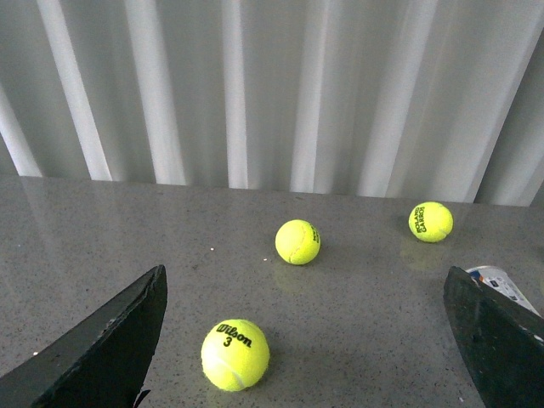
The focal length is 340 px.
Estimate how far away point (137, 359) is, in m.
0.082
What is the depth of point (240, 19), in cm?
54.2
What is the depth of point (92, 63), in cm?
60.3
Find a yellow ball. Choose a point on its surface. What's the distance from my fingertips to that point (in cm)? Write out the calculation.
Where the fingertips would meet: pixel (301, 280), depth ~ 10.2 cm
Yellow ball: pixel (235, 353), depth ~ 32.4 cm
Ahead = object depth - fingertip depth = 32.4 - 10.2 = 22.2 cm
Right of the fingertips ~ -4.4 cm
Down from the fingertips ~ 11.7 cm
Straight-line distance = sqrt(ahead**2 + right**2 + down**2) = sqrt(22.2**2 + (-4.4)**2 + 11.7**2) = 25.5 cm
